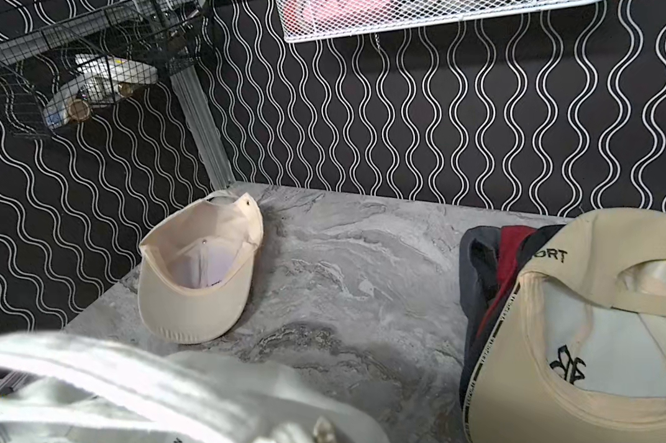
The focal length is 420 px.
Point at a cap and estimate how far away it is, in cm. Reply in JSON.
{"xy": [201, 248], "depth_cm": 74.1}
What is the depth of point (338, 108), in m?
0.792
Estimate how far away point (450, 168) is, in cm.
72.5
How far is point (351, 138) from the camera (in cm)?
81.0
